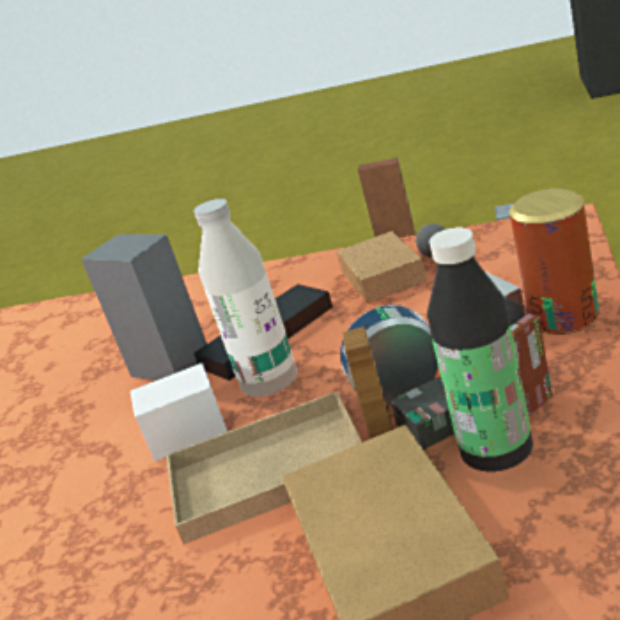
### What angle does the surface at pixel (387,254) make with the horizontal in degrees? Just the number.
0

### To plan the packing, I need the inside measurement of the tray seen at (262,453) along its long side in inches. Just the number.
6

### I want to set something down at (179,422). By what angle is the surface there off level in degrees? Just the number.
90

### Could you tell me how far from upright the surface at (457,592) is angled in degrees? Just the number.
0

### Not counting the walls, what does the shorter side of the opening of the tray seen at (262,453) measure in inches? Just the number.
4

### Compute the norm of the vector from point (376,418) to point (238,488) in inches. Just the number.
5

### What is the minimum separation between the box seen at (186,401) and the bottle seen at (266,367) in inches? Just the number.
1

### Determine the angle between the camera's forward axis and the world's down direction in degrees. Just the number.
63

